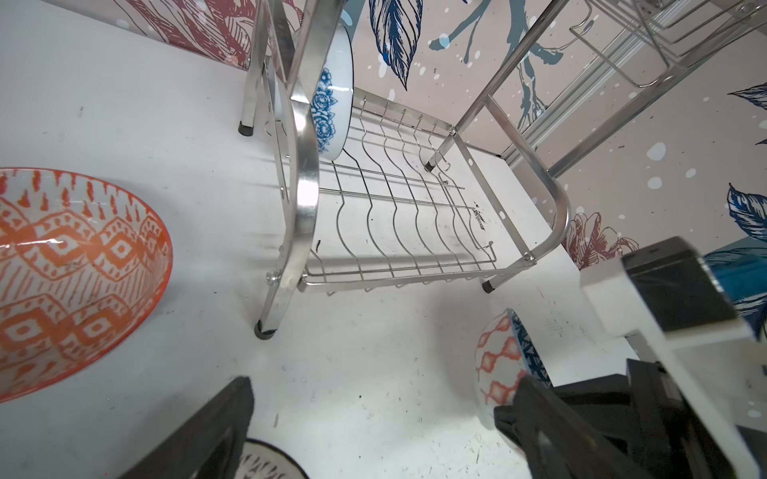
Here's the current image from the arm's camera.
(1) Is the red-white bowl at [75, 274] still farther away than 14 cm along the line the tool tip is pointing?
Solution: No
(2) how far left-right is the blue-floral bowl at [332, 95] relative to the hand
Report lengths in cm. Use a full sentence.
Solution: For the fingers to line up with the blue-floral bowl at [332, 95], the hand should shift 3.8 cm to the left.
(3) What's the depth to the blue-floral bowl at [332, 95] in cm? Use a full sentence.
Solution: In this image, the depth of the blue-floral bowl at [332, 95] is roughly 22.2 cm.
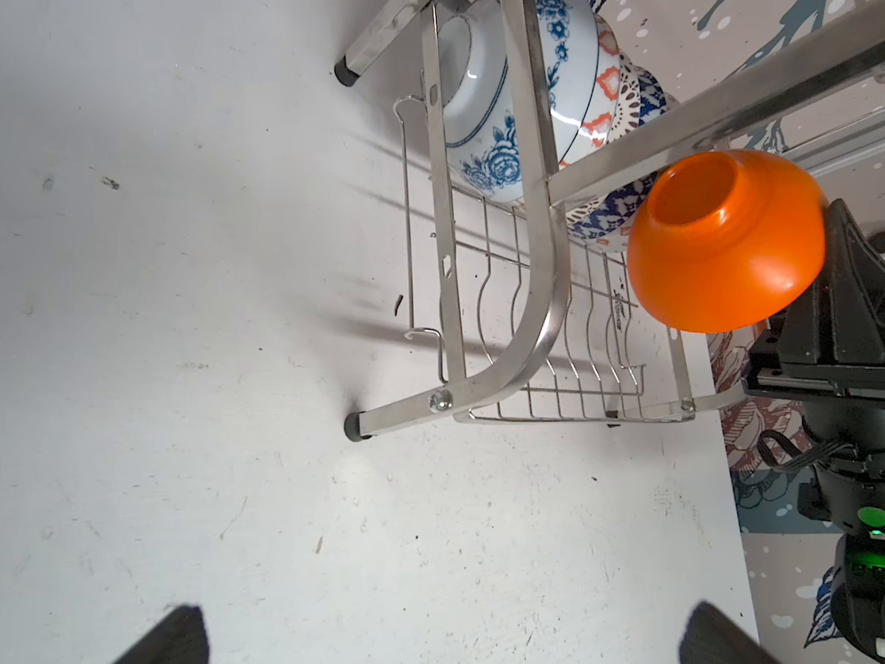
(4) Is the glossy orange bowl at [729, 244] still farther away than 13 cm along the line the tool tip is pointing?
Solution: Yes
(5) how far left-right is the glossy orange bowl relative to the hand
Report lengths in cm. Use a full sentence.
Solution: For the fingers to line up with the glossy orange bowl, the hand should shift 15.5 cm to the right.
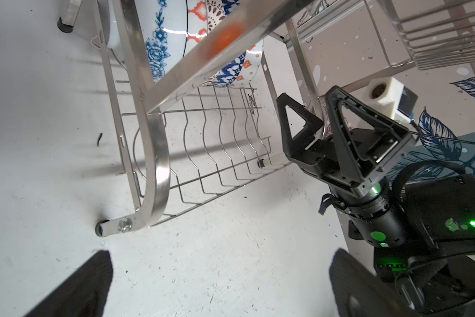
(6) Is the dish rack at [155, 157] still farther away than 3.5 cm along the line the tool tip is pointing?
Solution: Yes
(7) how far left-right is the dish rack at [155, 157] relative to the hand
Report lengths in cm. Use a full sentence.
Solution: For the fingers to line up with the dish rack at [155, 157], the hand should shift 4.0 cm to the left.
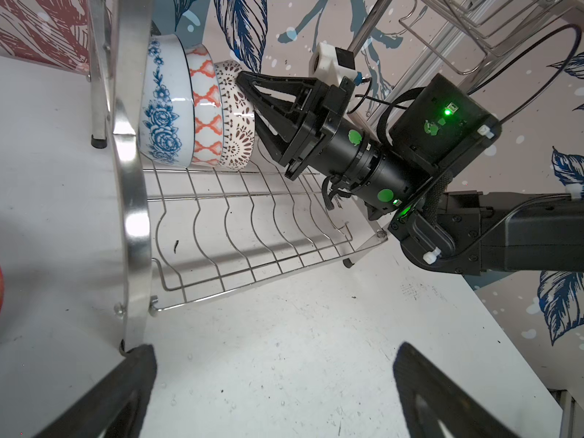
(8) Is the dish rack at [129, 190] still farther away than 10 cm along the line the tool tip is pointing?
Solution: No
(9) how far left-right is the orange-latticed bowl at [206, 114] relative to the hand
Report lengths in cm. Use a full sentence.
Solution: For the fingers to line up with the orange-latticed bowl at [206, 114], the hand should shift 5.8 cm to the left.
